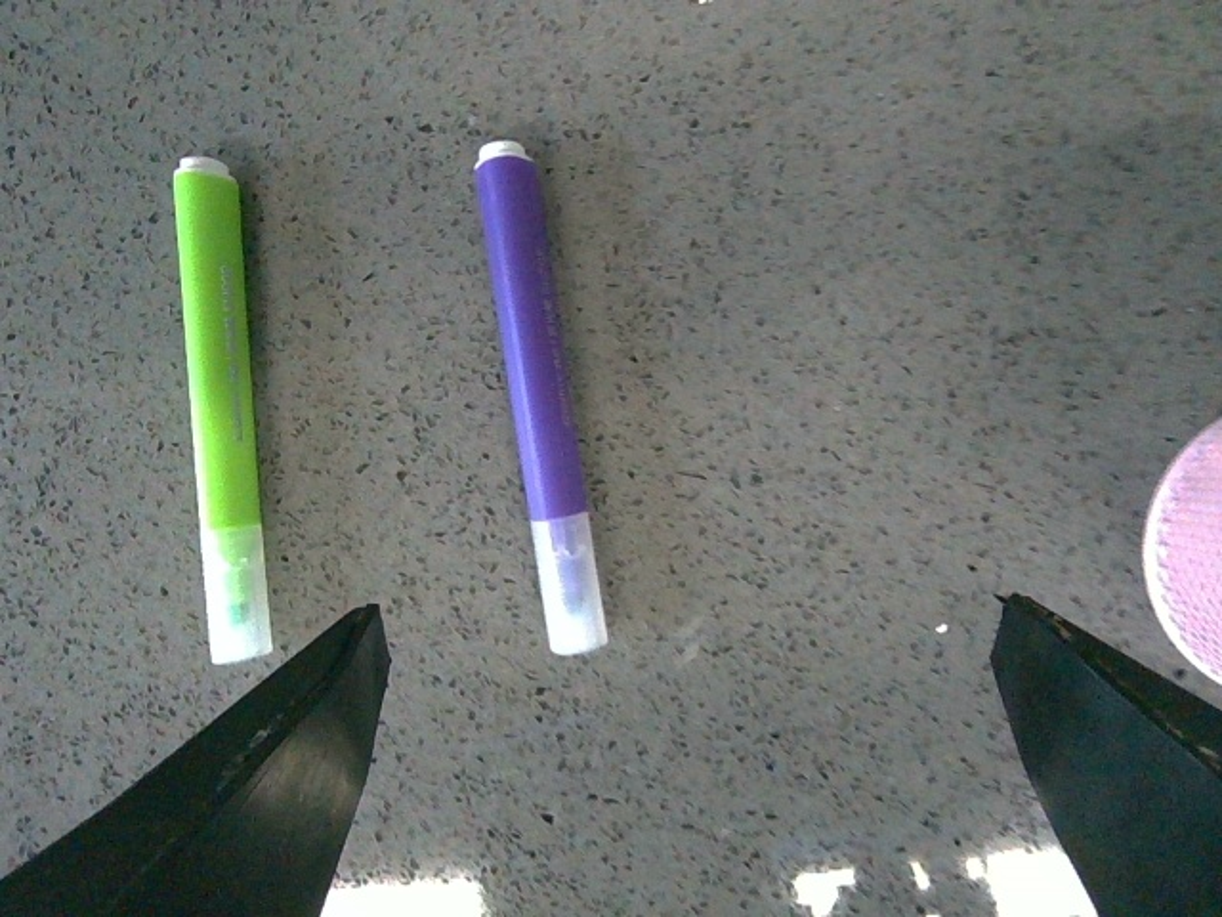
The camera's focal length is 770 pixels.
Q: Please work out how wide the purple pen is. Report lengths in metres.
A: 0.014 m
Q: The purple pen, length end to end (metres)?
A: 0.134 m
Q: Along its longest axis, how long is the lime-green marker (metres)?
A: 0.132 m
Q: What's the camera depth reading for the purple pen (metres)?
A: 0.196 m
